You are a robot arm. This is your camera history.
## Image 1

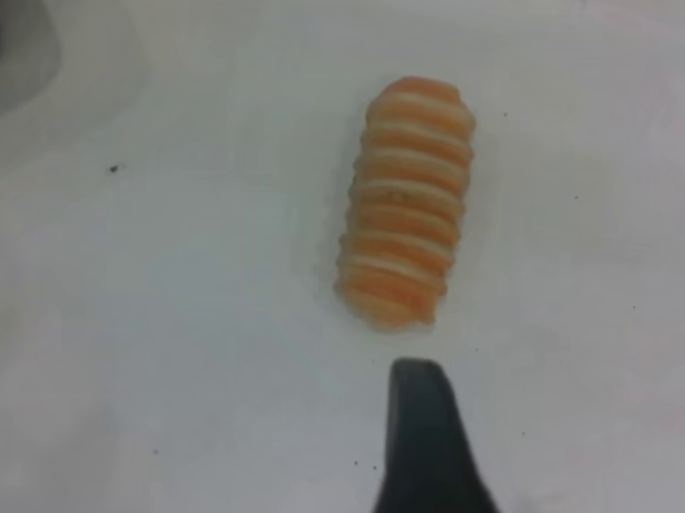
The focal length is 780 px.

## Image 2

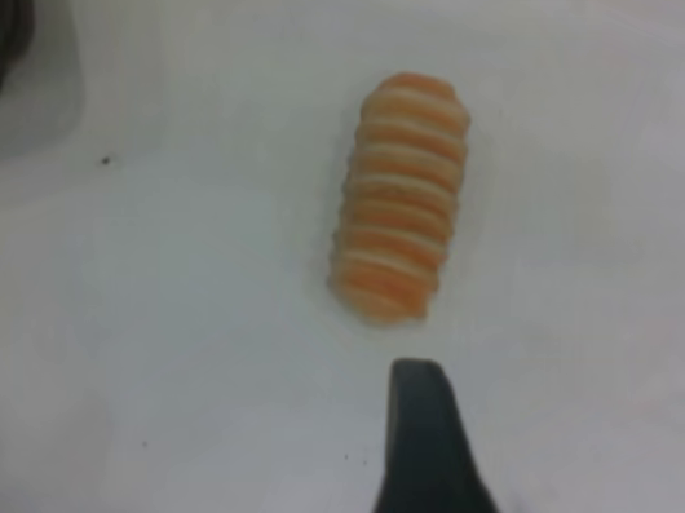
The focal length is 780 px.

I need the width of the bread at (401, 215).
6.3 cm
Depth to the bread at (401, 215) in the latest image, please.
41.4 cm
